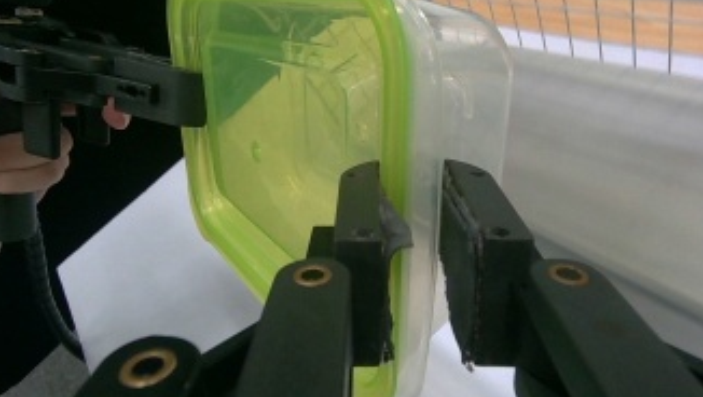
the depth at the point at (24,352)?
Around 130.2 cm.
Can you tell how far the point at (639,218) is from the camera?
Somewhere near 27.2 cm.
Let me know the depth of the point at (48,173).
25.3 cm.
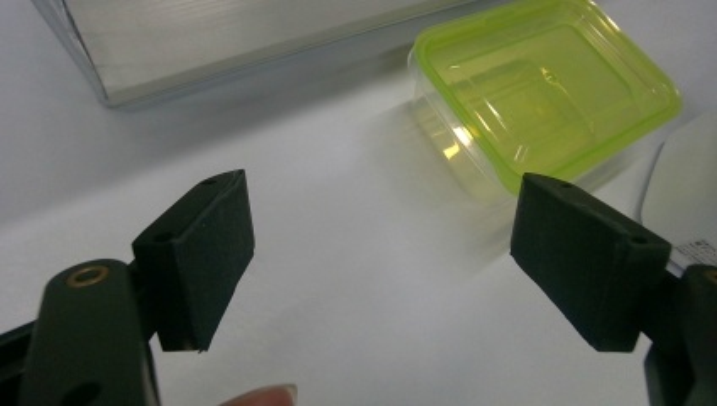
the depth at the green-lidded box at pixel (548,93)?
Around 24.3 cm.
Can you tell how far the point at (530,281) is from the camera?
Somewhere near 21.0 cm.
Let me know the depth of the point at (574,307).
8.6 cm.
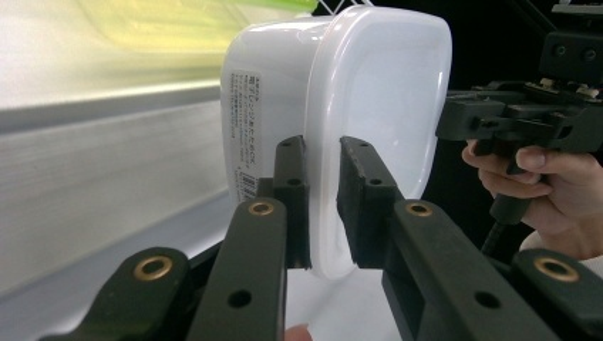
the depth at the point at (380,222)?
Around 8.3 cm.
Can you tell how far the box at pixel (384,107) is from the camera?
Somewhere near 17.0 cm.
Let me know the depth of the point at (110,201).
30.0 cm.
